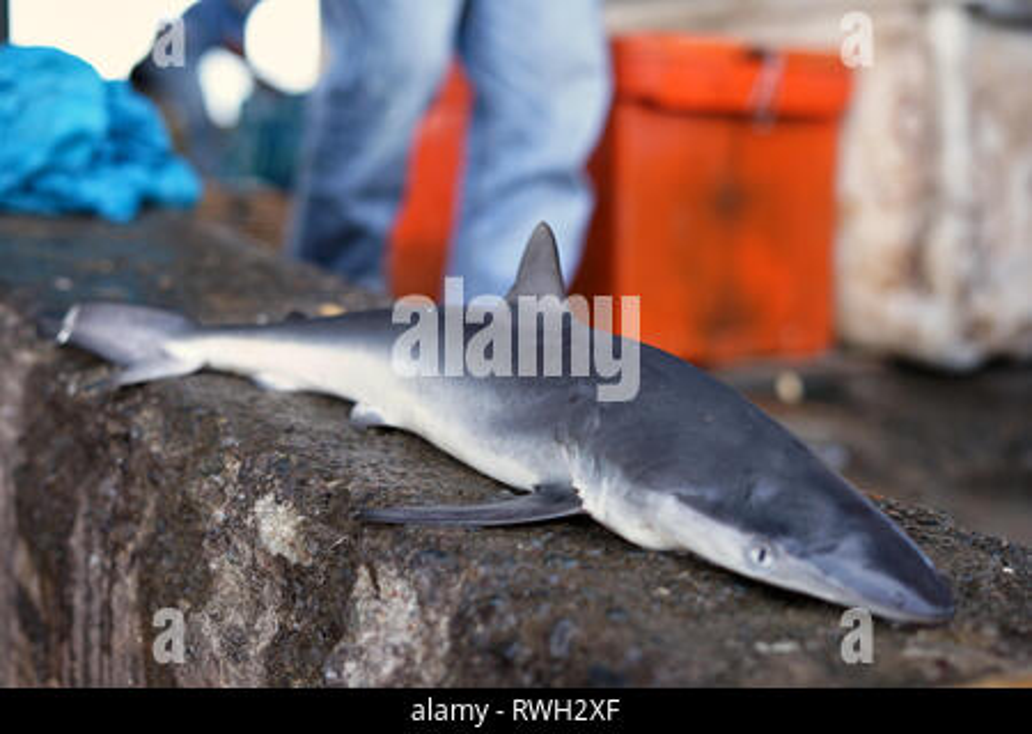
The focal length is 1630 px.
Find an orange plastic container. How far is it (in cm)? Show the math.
Pixel: (682, 196)
Edge pixels: (407, 196), (833, 196)
Apparent size = 833 - 407 = 426 px
Actual size ≈ 68.0 cm
Distance from the camera = focal length * actual size / apparent size = 1630 * 68.0 / 426 = 260.2 cm
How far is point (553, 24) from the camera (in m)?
1.91
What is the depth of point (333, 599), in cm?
95.0
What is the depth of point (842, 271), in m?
2.83
